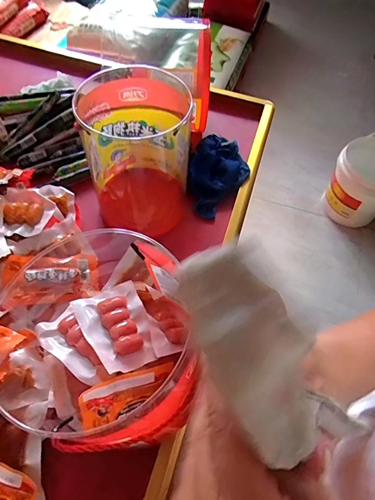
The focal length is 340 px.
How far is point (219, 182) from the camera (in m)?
0.544
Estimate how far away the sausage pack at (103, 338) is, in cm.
35.0
